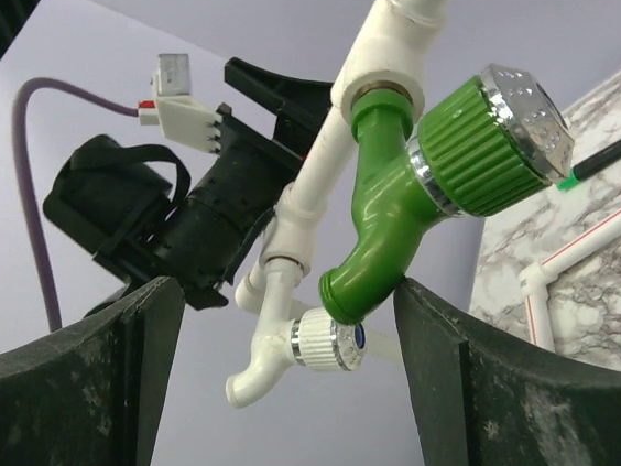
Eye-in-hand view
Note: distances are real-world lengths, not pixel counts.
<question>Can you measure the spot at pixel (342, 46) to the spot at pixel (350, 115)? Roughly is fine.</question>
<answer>61 centimetres.</answer>
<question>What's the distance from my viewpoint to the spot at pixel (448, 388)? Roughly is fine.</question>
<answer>9 centimetres.</answer>
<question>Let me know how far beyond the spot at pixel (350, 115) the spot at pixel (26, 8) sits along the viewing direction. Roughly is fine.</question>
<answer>204 centimetres.</answer>
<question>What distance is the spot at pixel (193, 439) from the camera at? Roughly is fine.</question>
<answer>63 centimetres.</answer>
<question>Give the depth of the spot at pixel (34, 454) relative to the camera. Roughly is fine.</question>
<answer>7 centimetres.</answer>
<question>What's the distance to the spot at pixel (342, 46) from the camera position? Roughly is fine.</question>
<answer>74 centimetres.</answer>
